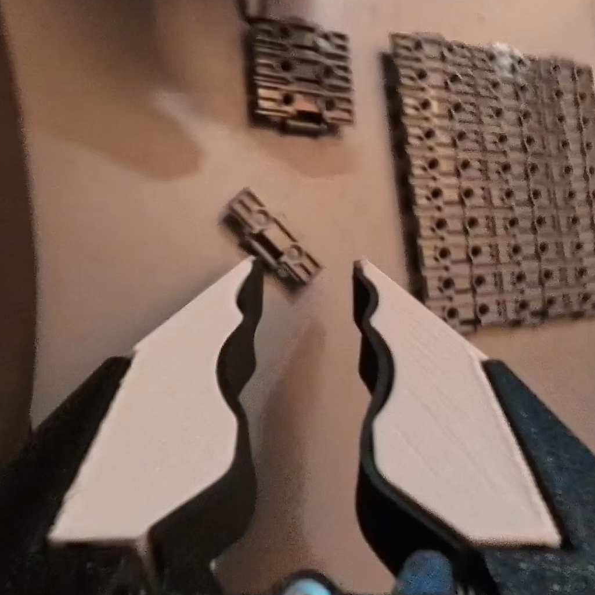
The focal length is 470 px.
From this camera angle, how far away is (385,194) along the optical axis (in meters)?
0.185

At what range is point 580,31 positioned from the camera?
0.237 metres

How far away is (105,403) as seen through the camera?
3.33 inches

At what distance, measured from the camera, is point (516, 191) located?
7.96 inches

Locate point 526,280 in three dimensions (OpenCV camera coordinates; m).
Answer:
(0.100, -0.007, 0.198)

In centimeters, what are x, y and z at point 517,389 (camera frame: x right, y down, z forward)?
(4.1, 1.7, 8.5)

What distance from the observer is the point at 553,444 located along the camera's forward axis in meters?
0.074

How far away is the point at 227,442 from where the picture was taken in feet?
0.250

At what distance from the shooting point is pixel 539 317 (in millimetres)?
202

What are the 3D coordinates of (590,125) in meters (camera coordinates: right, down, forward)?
(0.143, -0.082, 0.223)

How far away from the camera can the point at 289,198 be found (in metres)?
0.171

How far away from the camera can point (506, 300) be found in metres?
0.193

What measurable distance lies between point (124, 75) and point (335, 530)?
16.9 centimetres
